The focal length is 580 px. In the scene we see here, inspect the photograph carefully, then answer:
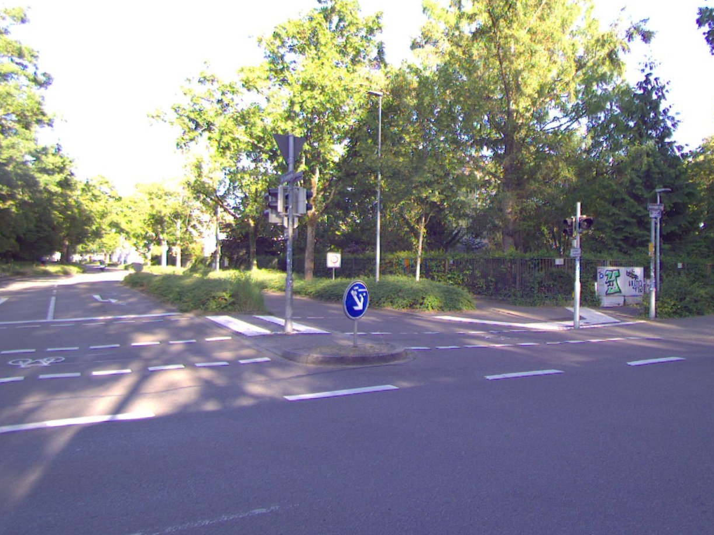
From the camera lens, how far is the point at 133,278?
31071 mm

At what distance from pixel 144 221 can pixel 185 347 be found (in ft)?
250

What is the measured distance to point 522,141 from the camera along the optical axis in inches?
966

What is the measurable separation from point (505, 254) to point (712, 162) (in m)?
30.3

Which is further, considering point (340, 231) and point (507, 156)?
point (340, 231)

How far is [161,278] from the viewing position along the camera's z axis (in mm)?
22303

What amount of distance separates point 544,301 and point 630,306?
3.07m

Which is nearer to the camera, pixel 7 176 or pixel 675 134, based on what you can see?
pixel 675 134

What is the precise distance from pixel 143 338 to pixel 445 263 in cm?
1816

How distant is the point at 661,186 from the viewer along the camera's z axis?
27647 mm

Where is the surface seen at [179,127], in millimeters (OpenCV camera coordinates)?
(-8696, -6687, 29122)

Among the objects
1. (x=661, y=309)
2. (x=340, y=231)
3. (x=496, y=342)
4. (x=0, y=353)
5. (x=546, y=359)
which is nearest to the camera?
(x=546, y=359)

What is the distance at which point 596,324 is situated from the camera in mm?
15620

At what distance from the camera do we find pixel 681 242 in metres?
26.5

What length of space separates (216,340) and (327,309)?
716cm

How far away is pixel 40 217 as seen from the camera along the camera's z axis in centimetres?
6739

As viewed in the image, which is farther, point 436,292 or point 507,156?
point 507,156

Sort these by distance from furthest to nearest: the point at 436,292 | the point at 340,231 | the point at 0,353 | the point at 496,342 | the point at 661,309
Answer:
the point at 340,231, the point at 436,292, the point at 661,309, the point at 496,342, the point at 0,353

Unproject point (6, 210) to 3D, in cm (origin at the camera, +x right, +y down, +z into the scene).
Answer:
(-3232, -510, 5565)

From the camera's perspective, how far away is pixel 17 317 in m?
15.1

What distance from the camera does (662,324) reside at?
15606 mm

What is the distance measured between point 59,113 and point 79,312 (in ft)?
126

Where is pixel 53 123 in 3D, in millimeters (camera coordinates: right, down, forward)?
(-25389, -11695, 50173)
